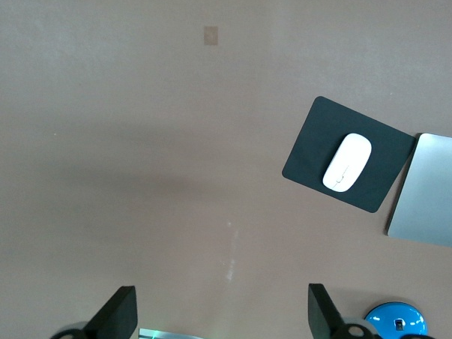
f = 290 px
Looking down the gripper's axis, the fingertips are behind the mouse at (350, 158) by 36.6 centimeters.
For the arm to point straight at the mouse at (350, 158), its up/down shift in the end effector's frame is 6.9 centimeters up.
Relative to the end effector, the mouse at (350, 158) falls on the right.
